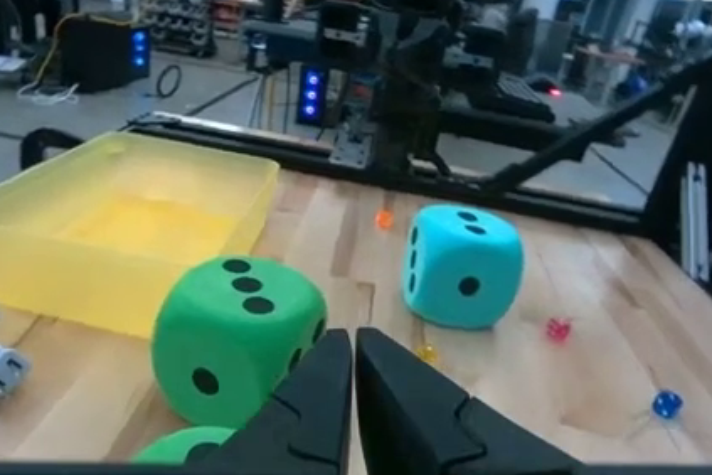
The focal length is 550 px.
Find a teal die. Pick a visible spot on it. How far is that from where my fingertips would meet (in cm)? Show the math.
Where the fingertips would meet: pixel (354, 348), depth ≈ 11.0 cm
Teal die: pixel (462, 272), depth ≈ 41.8 cm
Ahead = object depth - fingertip depth = 41.8 - 11.0 = 30.8 cm
Right of the fingertips ≈ 11.1 cm
Down from the fingertips ≈ -0.5 cm
Total distance = √(ahead² + right² + down²) = √(30.8² + 11.1² + (-0.5)²) = 32.7 cm
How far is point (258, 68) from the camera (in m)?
1.243
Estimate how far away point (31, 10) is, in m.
4.430
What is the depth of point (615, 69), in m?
4.124
